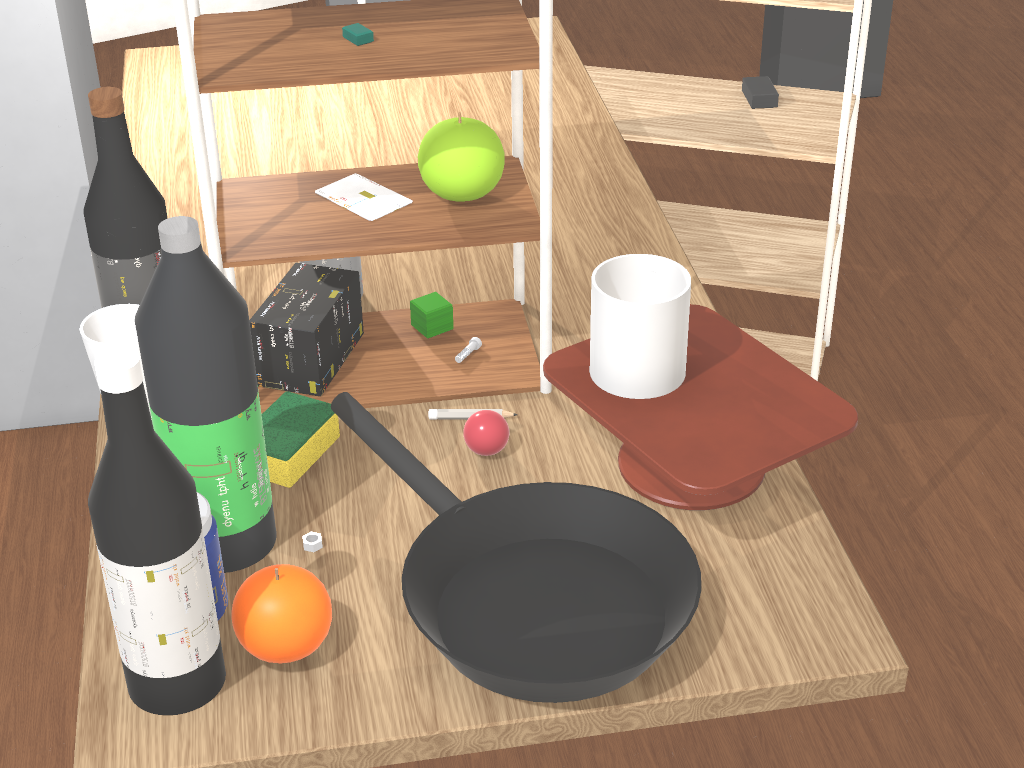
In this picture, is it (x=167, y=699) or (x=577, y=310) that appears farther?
(x=577, y=310)

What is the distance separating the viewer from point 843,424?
1.34 meters

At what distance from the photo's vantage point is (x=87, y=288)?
106.36 inches

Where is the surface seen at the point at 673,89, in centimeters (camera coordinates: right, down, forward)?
(28.6, -52.2, 276.4)

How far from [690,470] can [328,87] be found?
1.06 m

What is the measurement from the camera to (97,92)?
1.41 metres

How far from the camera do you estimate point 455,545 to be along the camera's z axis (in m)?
1.32

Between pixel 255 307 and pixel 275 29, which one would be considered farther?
pixel 255 307

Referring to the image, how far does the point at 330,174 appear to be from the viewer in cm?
154.6

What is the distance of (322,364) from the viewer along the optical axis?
4.974 feet

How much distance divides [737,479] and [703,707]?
0.19 m

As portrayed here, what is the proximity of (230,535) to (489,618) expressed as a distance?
9.01 inches

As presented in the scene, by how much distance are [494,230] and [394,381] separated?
198 millimetres

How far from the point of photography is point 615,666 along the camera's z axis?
1221mm

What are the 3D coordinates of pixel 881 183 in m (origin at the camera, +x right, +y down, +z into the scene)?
(0.852, -0.462, 3.594)

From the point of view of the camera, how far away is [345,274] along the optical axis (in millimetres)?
1570
